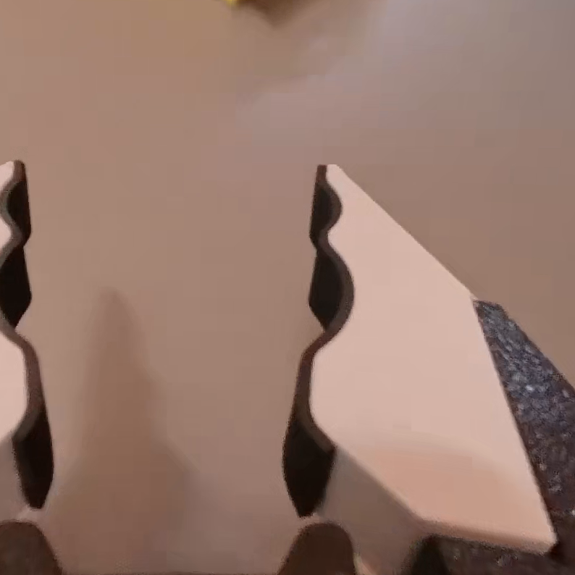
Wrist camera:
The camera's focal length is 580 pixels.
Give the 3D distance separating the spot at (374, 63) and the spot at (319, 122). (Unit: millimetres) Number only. 60
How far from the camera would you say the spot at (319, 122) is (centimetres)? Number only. 29.3
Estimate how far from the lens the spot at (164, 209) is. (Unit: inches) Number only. 9.5
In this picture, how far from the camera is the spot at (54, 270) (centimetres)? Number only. 21.4
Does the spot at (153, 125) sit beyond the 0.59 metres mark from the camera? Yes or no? no
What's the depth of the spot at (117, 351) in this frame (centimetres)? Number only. 21.1
